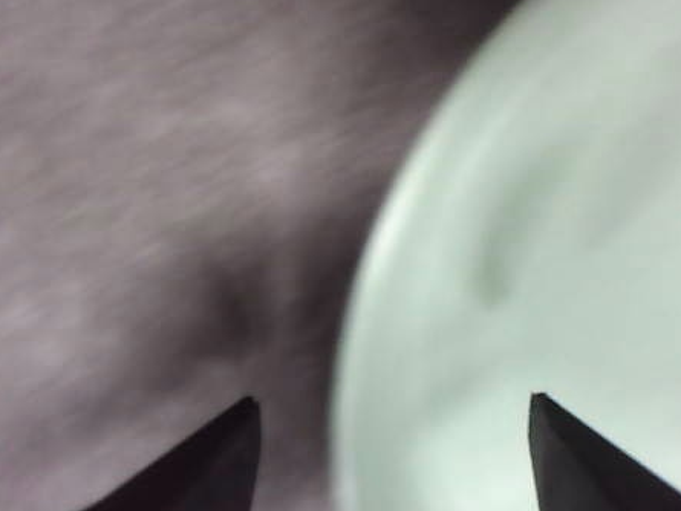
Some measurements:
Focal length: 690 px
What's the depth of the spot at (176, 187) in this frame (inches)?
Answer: Around 4.7 in.
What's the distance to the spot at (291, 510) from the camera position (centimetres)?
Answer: The spot at (291, 510) sits about 14.8 cm away.
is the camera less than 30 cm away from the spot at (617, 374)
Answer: yes
